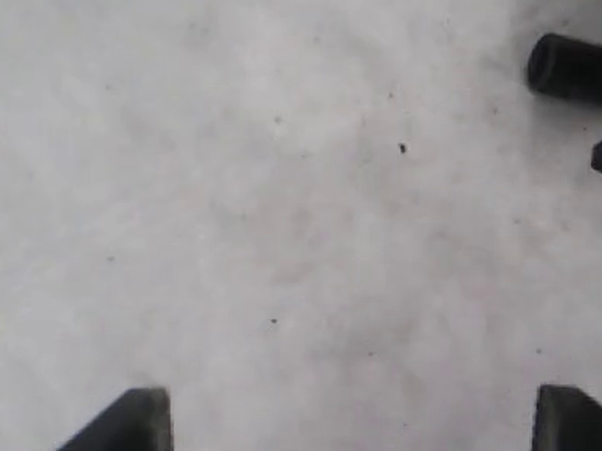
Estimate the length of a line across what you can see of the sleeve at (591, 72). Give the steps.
Actual size ~ 1.6 cm
Edge pixels: (584, 102), (598, 45)
Apparent size = sqrt((598 - 584)**2 + (102 - 45)**2) = 59 px
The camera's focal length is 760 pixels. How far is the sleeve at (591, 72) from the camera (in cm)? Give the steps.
Depth = focal length * actual size / apparent size = 760 * 1.6 / 59 = 20.6 cm
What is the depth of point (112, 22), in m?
0.207
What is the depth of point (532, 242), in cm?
22.2
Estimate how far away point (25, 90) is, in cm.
20.0
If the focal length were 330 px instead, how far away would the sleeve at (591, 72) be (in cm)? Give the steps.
Depth = focal length * actual size / apparent size = 330 * 1.6 / 59 = 8.9 cm
